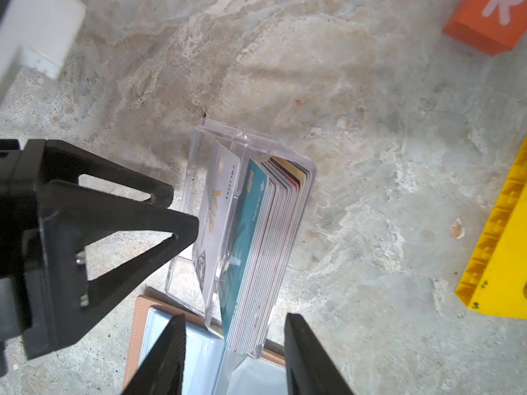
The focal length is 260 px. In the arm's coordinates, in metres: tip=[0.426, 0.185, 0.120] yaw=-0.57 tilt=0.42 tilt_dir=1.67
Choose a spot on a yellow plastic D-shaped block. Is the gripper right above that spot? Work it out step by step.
Yellow plastic D-shaped block: pixel (492, 272)
Where the gripper would land: (249, 285)
Gap right in the picture ≈ 0.127 m
Gap up in the picture ≈ -0.004 m
Picture right, in the arm's axes = (cos(yaw), sin(yaw)) = (cos(-0.57), sin(-0.57)) = (0.842, -0.540)
Picture up, in the arm's axes = (-sin(yaw), cos(yaw)) = (0.540, 0.842)
Move = gap right × picture right + gap up × picture up = 0.127 × (0.842, -0.540) + (-0.004) × (0.540, 0.842) = (0.105, -0.072) m
Target = tip + move = (0.426, 0.185) + (0.105, -0.072) = (0.531, 0.113) m
Distance to move = √(0.105² + (-0.072)²) = 0.127 m
Lined up (within 0.02 m)? 0.127 ≥ 0.02, so no
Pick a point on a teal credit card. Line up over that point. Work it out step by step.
Teal credit card: pixel (256, 179)
Where the gripper would land: (249, 285)
Gap right in the picture ≈ 0.002 m
Gap up in the picture ≈ 0.047 m
Picture right, in the arm's axes = (cos(yaw), sin(yaw)) = (cos(-0.57), sin(-0.57)) = (0.842, -0.540)
Picture up, in the arm's axes = (-sin(yaw), cos(yaw)) = (0.540, 0.842)
Move = gap right × picture right + gap up × picture up = 0.002 × (0.842, -0.540) + 0.047 × (0.540, 0.842) = (0.027, 0.038) m
Target = tip + move = (0.426, 0.185) + (0.027, 0.038) = (0.453, 0.223) m
Distance to move = √(0.027² + 0.038²) = 0.047 m
Lined up already (within 0.02 m)? 0.047 ≥ 0.02, so no
